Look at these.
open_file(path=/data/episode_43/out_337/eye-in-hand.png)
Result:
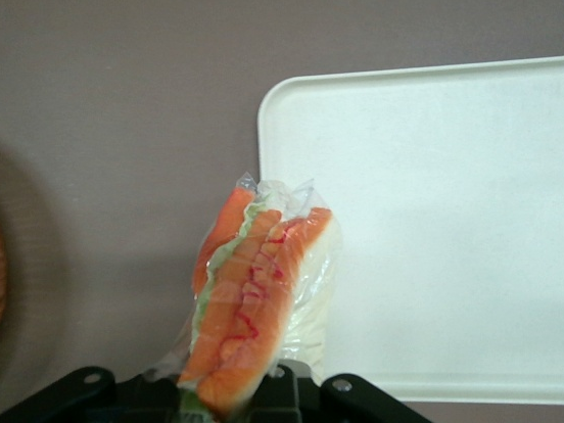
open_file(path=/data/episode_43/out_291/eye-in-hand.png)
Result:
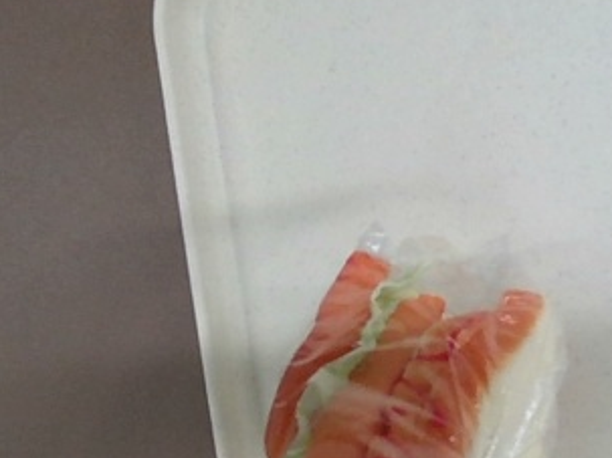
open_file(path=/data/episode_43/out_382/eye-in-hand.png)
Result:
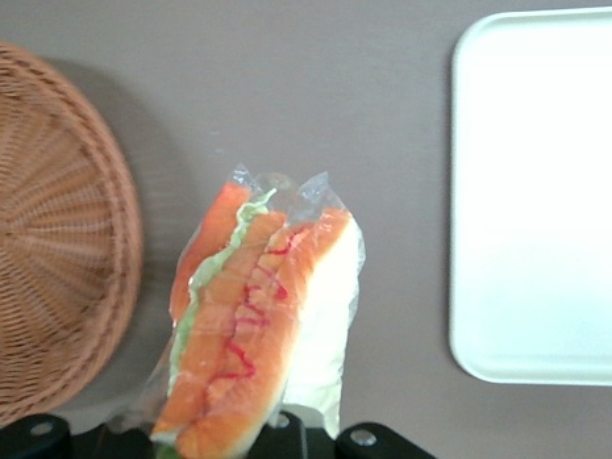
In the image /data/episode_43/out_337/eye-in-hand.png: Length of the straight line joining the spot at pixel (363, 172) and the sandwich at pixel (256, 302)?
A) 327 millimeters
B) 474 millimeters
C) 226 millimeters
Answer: C
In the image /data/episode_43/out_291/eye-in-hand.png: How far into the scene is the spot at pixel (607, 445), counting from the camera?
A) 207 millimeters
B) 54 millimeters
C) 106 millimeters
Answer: A
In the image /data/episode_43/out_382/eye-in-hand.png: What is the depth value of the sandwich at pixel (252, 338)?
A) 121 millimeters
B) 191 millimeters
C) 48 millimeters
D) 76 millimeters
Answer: A
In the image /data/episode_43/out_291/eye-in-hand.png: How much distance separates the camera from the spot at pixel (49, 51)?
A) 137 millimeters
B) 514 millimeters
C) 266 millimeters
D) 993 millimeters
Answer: C
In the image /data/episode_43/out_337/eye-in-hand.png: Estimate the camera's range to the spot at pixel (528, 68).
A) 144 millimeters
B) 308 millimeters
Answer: B
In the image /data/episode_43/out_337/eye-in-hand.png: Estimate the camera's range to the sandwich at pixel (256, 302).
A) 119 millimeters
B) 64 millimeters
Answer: A
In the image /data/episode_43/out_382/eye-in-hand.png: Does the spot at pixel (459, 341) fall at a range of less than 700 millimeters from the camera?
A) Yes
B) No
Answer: A
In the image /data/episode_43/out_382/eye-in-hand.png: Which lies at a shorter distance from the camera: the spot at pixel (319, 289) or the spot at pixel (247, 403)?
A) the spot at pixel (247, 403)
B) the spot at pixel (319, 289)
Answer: A
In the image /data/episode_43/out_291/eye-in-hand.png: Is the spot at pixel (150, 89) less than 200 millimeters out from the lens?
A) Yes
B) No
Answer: B
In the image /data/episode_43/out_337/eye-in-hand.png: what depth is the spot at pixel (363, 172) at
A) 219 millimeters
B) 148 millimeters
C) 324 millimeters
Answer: C
